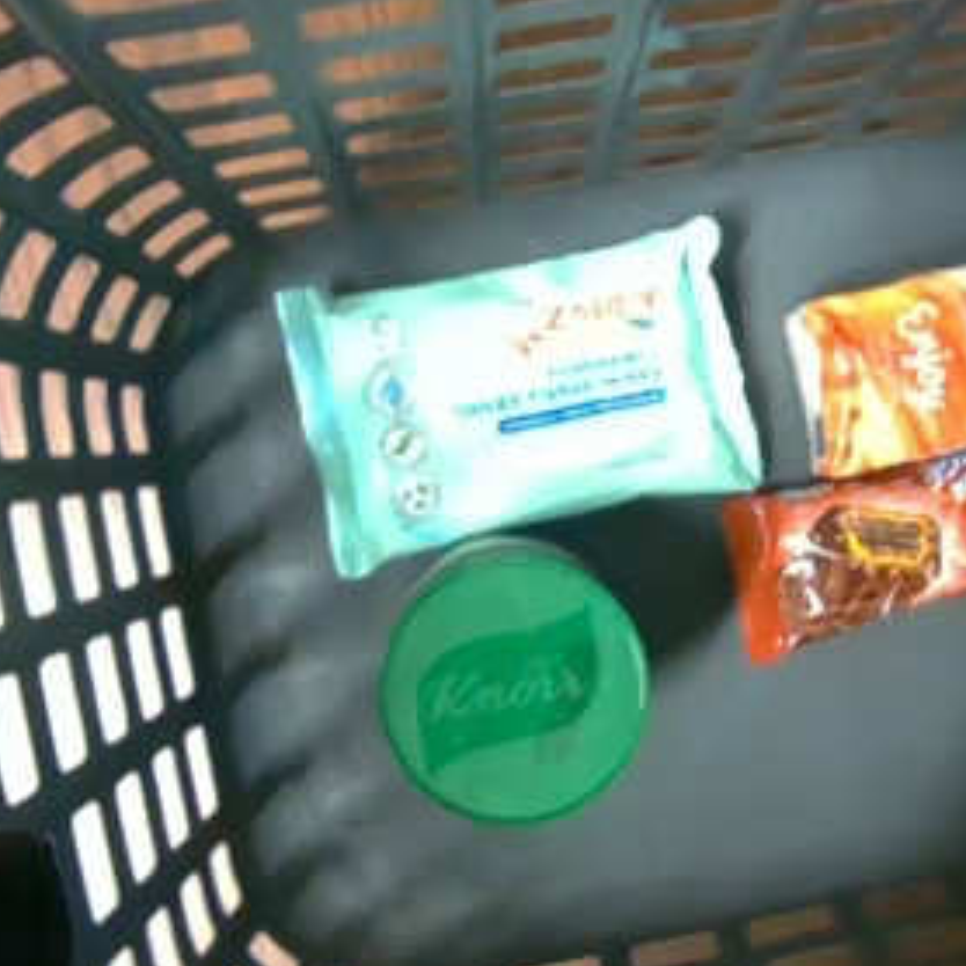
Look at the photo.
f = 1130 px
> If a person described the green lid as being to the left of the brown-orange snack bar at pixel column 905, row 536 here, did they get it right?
yes
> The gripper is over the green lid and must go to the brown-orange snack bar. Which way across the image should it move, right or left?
right
